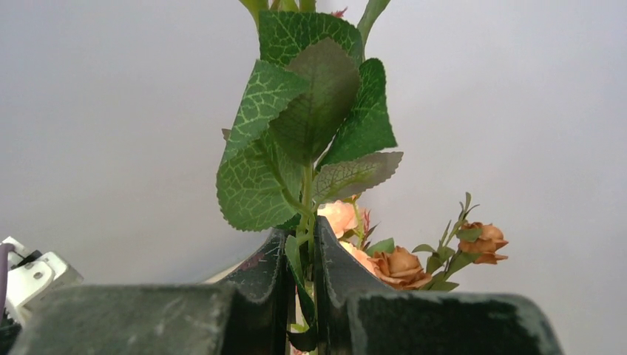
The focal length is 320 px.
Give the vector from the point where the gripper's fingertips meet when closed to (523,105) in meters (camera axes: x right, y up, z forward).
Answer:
(0.281, 0.119, 0.269)

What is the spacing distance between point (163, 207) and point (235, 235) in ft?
0.724

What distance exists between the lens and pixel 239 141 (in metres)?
0.087

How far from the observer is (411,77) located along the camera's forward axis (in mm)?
533

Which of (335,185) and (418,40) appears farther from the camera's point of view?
(418,40)

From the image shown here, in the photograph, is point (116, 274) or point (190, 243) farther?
point (190, 243)

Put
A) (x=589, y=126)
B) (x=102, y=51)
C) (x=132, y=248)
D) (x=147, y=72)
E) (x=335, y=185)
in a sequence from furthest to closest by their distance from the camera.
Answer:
(x=132, y=248)
(x=147, y=72)
(x=102, y=51)
(x=589, y=126)
(x=335, y=185)

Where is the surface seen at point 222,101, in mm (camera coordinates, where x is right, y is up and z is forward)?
(-189, 161, 658)

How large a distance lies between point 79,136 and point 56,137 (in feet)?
0.097

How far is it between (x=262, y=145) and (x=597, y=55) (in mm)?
434

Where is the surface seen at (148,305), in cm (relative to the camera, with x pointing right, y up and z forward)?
(-1.7, -1.3, 3.2)

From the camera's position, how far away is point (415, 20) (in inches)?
19.68

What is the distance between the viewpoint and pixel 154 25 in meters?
0.520

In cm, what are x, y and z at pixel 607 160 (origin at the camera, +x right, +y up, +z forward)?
(34.1, 2.3, 36.6)

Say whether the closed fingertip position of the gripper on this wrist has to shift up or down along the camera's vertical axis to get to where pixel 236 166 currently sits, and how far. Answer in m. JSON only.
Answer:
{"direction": "up", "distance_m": 0.024}

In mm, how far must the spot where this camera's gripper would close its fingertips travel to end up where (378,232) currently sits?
585

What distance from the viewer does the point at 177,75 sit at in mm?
576

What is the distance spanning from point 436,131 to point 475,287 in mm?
282

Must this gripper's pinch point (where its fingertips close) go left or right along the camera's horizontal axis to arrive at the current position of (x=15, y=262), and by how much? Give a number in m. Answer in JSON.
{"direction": "left", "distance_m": 0.259}

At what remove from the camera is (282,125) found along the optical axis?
0.092 m

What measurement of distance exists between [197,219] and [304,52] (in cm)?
72.1

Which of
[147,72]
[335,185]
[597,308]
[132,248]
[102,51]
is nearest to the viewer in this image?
[335,185]

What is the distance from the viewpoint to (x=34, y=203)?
514 mm

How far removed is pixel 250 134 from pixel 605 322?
0.557m

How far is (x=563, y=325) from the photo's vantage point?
459mm

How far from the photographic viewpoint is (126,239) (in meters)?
0.644

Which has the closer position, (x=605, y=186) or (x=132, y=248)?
(x=605, y=186)
